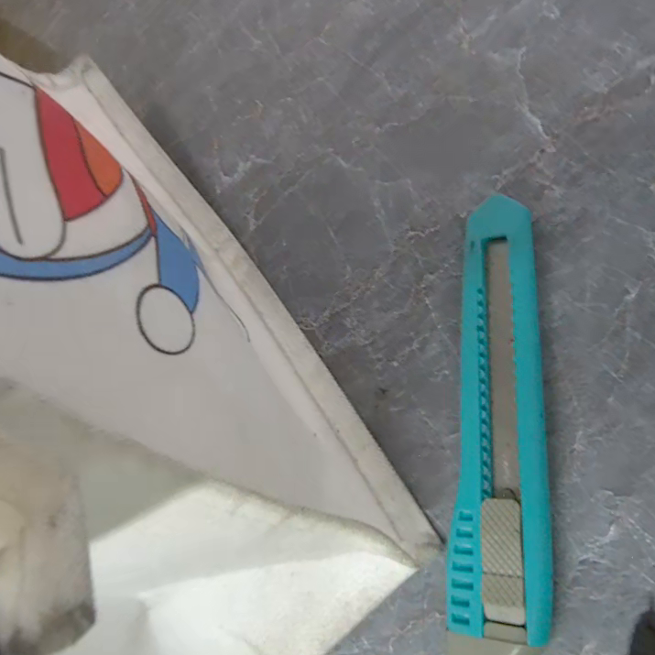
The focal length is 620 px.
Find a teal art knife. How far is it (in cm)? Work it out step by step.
Position in the image: (497, 555)
Edges: (460, 447), (546, 447)
Span in the image = 546 − 460 = 86 px
Real span ≈ 2.8 cm
Depth = focal length × real span / span in the image = 620 × 2.8 / 86 = 20.2 cm
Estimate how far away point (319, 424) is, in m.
0.248
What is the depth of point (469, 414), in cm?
21.9
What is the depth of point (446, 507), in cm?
22.7
